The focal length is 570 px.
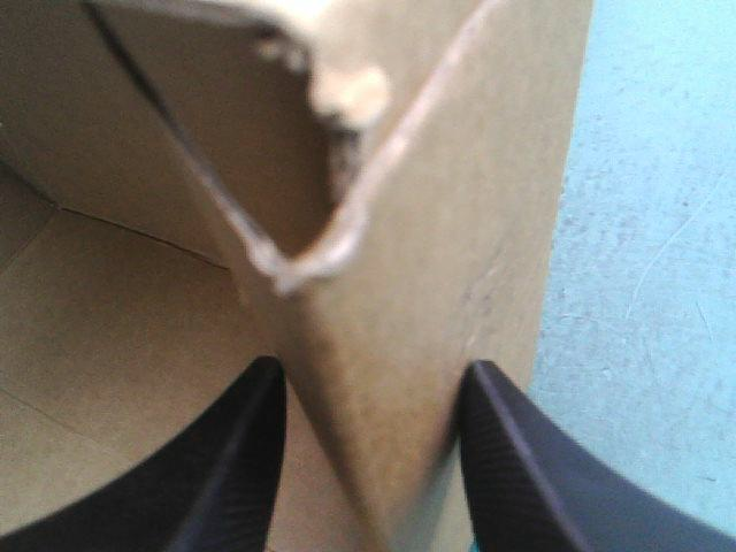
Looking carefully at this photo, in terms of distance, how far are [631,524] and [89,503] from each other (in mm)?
63

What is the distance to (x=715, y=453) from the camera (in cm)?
20.8

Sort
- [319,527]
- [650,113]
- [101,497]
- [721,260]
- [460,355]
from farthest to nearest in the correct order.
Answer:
[650,113], [721,260], [319,527], [460,355], [101,497]

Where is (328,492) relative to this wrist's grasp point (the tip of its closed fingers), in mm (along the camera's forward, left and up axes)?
(91, 16, -59)

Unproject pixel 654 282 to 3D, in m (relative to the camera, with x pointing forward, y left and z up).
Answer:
(0.247, -0.124, -0.014)

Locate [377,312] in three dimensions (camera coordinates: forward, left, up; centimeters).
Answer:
(7.3, -0.1, -0.8)

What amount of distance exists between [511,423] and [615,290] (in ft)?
0.59

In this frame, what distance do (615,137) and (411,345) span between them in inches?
9.87

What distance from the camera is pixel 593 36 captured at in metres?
0.34

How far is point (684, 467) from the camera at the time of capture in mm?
208

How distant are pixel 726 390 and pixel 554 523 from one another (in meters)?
0.19

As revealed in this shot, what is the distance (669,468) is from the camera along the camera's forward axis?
209mm

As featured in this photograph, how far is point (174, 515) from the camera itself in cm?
6.5

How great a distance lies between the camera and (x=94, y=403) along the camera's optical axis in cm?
23.6

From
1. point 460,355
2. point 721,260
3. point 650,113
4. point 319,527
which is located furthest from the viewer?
point 650,113

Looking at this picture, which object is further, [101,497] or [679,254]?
[679,254]

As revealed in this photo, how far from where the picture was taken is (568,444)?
8.7cm

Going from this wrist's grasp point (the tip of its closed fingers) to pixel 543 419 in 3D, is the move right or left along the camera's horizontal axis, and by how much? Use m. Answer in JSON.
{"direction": "right", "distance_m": 0.028}

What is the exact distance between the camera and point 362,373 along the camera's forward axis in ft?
0.25

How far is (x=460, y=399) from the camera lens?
115 mm

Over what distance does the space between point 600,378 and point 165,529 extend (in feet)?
0.68

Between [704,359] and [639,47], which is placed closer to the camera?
[704,359]

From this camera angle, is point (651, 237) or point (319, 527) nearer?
point (319, 527)

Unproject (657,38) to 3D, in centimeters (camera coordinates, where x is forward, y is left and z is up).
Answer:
(32.4, -16.4, 11.9)

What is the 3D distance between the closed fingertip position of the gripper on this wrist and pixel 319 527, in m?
0.11

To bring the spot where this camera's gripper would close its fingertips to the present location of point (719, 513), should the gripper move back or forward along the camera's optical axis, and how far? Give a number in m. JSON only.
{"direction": "forward", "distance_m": 0.076}

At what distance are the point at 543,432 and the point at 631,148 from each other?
0.781ft
